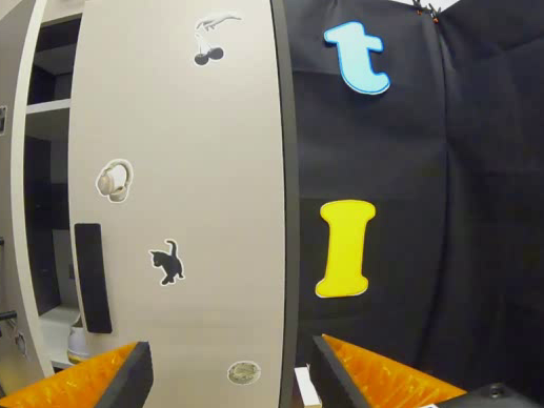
Input: Distance from camera: which is greater, pixel [207, 141] or pixel [402, 67]?
[A] pixel [207, 141]
[B] pixel [402, 67]
Output: [B]
Input: I'd like the distance from the camera to pixel [442, 85].
[A] 1.986 m
[B] 0.292 m
[C] 1.049 m
[D] 0.554 m
Output: [C]
Input: Estimate depth: pixel [205, 363].
[A] 0.563 m
[B] 0.386 m
[C] 0.819 m
[D] 0.265 m
Output: [B]
Input: How far back from the lens is pixel [111, 44]?
[A] 0.203 m
[B] 0.359 m
[C] 0.633 m
Output: [B]
Input: How far is pixel [495, 236] from me, looking through this camera?
[A] 0.443 m
[B] 0.833 m
[C] 1.568 m
Output: [B]
Input: Is pixel [263, 15] less than 0.2 m away from where the picture was taken?
[A] Yes
[B] No
Output: [B]
